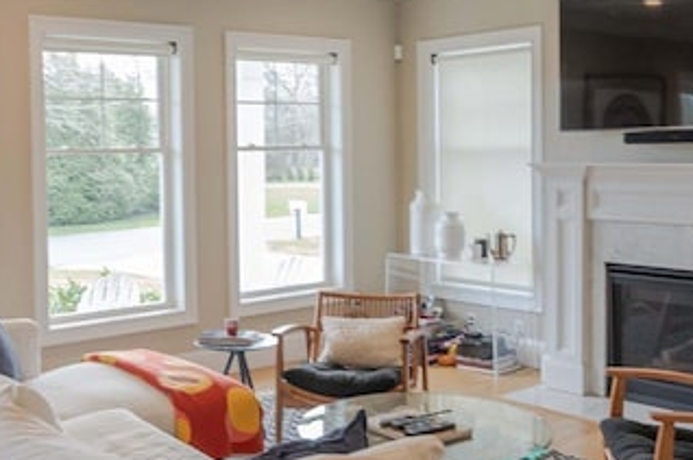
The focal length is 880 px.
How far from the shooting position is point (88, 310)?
17.3 feet

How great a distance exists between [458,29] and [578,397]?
2.63 metres

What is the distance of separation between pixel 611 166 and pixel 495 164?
1172 millimetres

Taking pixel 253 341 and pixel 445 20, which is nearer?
pixel 253 341

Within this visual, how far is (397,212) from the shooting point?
22.3 feet

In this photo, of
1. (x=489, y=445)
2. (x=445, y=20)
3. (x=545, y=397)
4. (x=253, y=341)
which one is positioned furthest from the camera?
(x=445, y=20)

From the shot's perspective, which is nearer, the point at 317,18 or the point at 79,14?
the point at 79,14

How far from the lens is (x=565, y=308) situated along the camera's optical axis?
5.41 metres

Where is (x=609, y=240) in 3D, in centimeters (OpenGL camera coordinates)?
(151, -6, -519)

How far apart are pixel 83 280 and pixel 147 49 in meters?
1.48

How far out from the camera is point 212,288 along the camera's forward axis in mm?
5746

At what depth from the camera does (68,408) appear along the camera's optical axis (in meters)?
3.47

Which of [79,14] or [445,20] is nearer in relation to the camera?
[79,14]

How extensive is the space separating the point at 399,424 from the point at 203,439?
2.79 ft

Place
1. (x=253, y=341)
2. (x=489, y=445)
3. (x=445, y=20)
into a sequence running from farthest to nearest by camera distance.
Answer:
(x=445, y=20), (x=253, y=341), (x=489, y=445)

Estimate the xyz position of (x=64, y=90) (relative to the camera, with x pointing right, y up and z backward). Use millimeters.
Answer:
(-1672, 826, -5083)

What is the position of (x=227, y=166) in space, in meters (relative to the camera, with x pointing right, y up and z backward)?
(-0.79, 0.42, -5.75)

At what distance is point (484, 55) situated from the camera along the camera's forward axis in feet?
20.1

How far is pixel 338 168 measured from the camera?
6.40 metres

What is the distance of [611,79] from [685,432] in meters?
2.23

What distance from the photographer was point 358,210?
6512 millimetres

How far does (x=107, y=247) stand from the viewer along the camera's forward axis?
5341 millimetres

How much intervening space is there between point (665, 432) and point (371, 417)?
1.08 m
